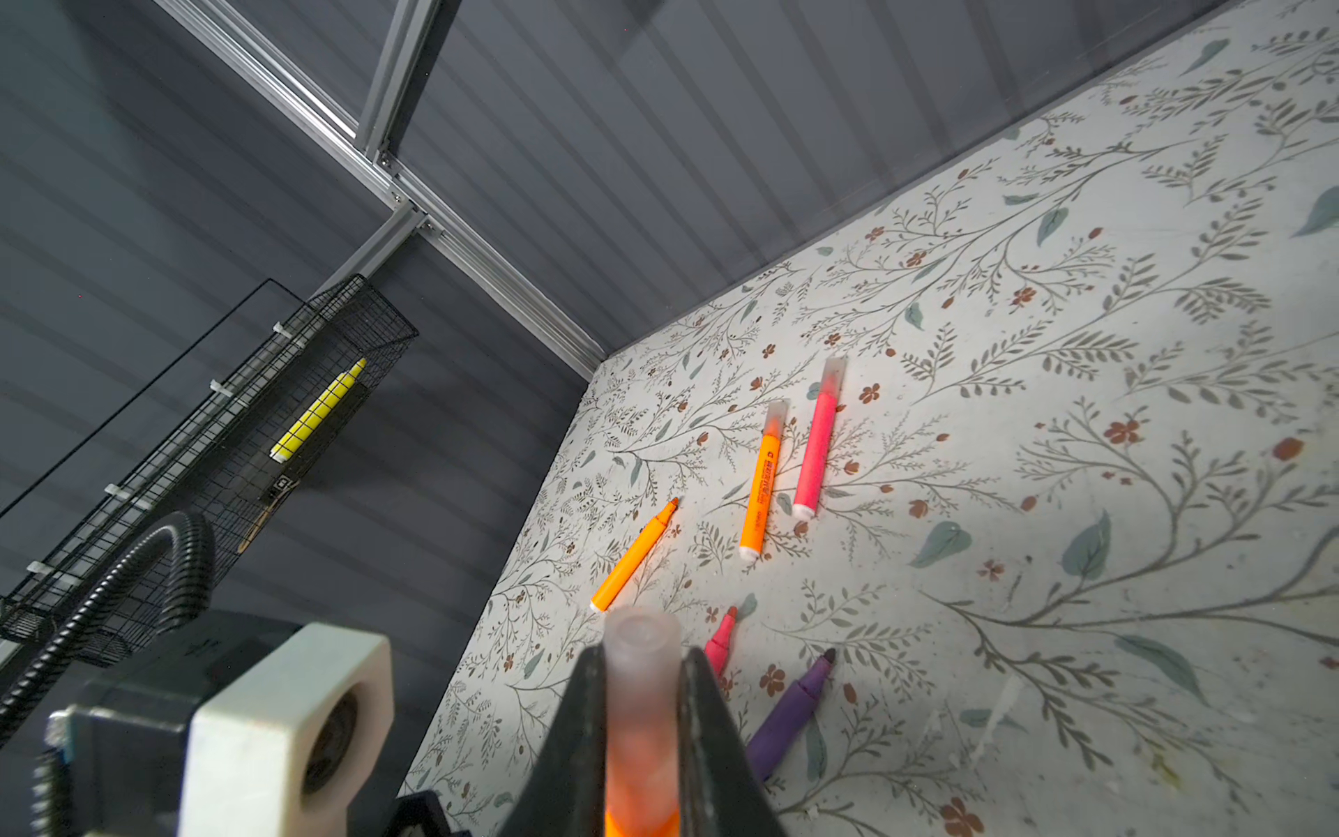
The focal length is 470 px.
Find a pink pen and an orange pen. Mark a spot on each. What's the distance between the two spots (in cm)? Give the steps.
Pink pen: at (825, 411), depth ≈ 35.9 cm
Orange pen: at (769, 451), depth ≈ 38.0 cm
Difference in the image plane ≈ 4.9 cm
Depth difference = 38.0 - 35.9 = 2.1 cm
Distance = √(difference in the image plane² + depth difference²) = √(4.9² + 2.1²) = 5.3 cm
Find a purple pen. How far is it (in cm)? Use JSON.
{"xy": [797, 704], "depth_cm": 25.1}
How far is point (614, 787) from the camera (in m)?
0.083
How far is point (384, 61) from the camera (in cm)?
56.6
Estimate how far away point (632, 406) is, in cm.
64.5
